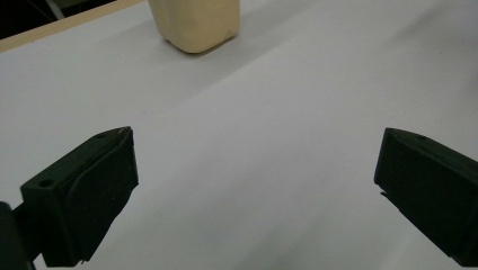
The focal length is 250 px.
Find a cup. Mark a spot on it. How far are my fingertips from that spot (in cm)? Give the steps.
Where the fingertips would meet: at (260, 139), depth ≈ 11.2 cm
Cup: at (194, 23), depth ≈ 24.4 cm
Ahead = object depth − fingertip depth = 24.4 − 11.2 = 13.2 cm
Right of the fingertips ≈ -5.4 cm
Down from the fingertips ≈ -11.4 cm
Straight-line distance = √(ahead² + right² + down²) = √(13.2² + (-5.4)² + (-11.4)²) = 18.3 cm
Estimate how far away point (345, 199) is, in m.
0.16
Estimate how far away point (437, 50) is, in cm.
26.3
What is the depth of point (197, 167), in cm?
18.4
